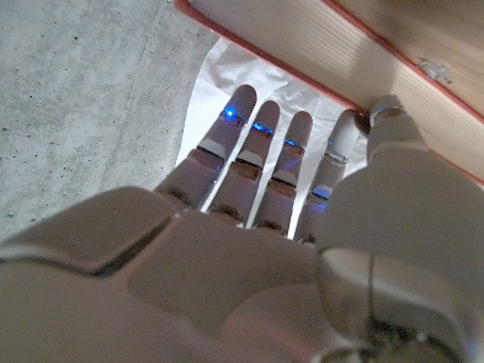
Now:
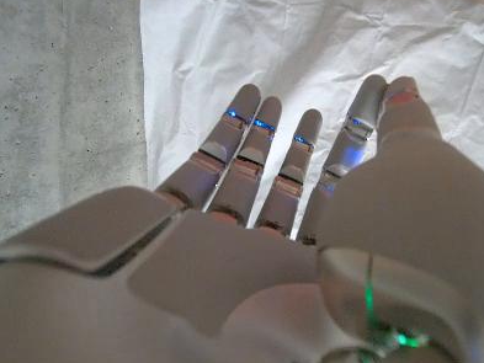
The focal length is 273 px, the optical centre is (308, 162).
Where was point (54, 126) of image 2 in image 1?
[97, 181]
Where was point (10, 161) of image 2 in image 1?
[53, 208]
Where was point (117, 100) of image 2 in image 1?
[154, 160]
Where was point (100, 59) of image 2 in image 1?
[148, 130]
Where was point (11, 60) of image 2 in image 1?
[79, 134]
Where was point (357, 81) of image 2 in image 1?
hidden
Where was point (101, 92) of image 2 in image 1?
[142, 154]
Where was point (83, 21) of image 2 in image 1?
[142, 103]
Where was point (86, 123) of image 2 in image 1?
[123, 178]
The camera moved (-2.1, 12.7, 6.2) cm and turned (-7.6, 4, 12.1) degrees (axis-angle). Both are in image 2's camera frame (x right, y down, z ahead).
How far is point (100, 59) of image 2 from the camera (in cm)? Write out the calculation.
Same point in image 1: (148, 130)
Lens distortion: small, but non-square pixels can throw off triangulation
Estimated depth ≈ 56.5 cm
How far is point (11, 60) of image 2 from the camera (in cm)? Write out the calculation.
Same point in image 1: (79, 134)
Lens distortion: small, but non-square pixels can throw off triangulation
Estimated depth ≈ 42.5 cm
